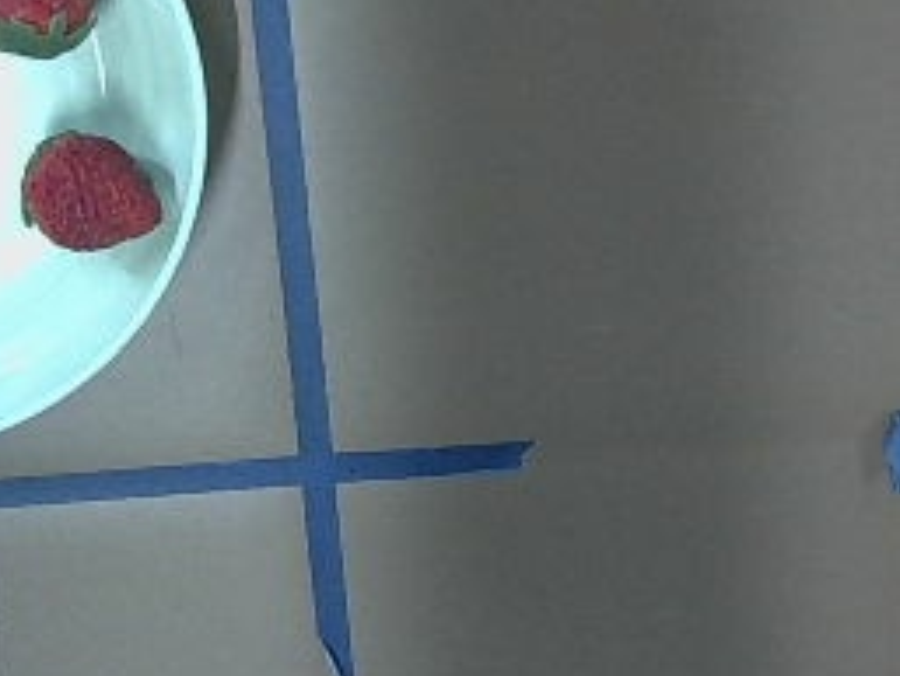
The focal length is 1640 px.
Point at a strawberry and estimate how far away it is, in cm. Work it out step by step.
Pixel: (85, 190)
Endpoints: (22, 192), (155, 192)
Apparent span = 155 − 22 = 133 px
Real span ≈ 3.4 cm
Distance = focal length × real span ÷ apparent span = 1640 × 3.4 ÷ 133 = 41.9 cm
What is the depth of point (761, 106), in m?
0.441
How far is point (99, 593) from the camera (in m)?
0.493
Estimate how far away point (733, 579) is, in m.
0.487
